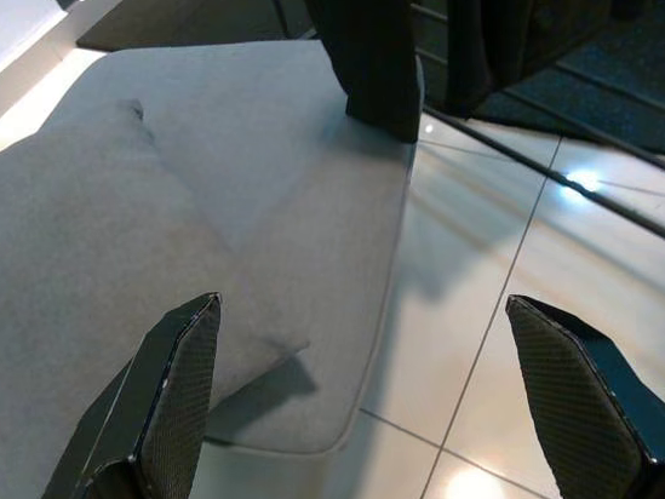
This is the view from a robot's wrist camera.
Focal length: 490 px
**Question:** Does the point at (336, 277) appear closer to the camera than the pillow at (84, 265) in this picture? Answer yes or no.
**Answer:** no

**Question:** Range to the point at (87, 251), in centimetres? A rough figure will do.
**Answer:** The point at (87, 251) sits about 39 centimetres away.

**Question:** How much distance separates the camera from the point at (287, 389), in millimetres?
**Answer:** Around 427 millimetres.

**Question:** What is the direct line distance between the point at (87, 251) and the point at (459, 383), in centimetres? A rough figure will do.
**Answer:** The distance is about 57 centimetres.

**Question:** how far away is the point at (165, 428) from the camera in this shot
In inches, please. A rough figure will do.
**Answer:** Close to 3 inches.

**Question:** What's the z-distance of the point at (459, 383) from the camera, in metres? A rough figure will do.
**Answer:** The camera is 0.75 metres from the point at (459, 383).

